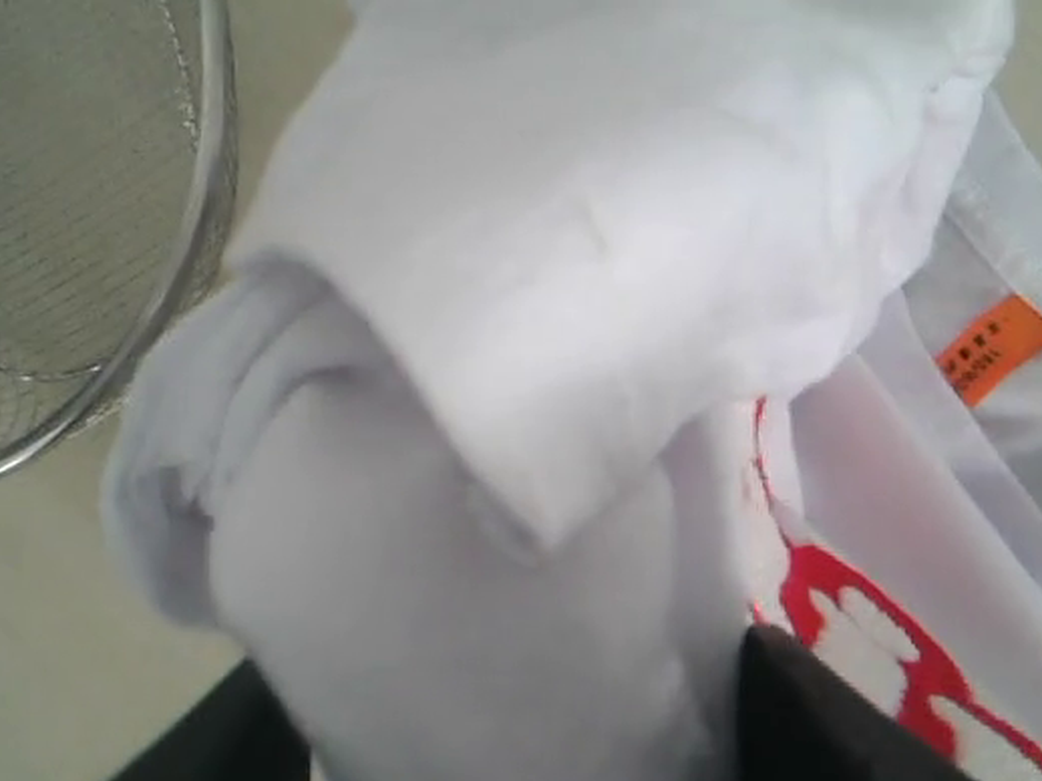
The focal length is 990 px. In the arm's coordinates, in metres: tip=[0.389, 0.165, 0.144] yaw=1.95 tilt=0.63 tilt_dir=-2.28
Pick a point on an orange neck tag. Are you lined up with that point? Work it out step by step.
Orange neck tag: at (996, 349)
Going straight down, the gripper lands at: (682, 677)
Gap right in the image ≈ 0.079 m
Gap up in the image ≈ 0.082 m
Image right, in the arm's axes = (cos(yaw), sin(yaw)) = (cos(1.95), sin(1.95)) = (-0.370, 0.929)
Image up, in the arm's axes = (-sin(yaw), cos(yaw)) = (-0.929, -0.370)
Move = gap right * image right + gap up * image up = 0.079 * (-0.370, 0.929) + 0.082 * (-0.929, -0.370) = (-0.105, 0.043) m
Goal = tip + move = (0.389, 0.165) + (-0.105, 0.043) = (0.284, 0.208) m
Length of the move = sqrt((-0.105)^2 + 0.043^2) = 0.113 m
Lined up (within 0.02 m)? 0.113 >= 0.02, so no
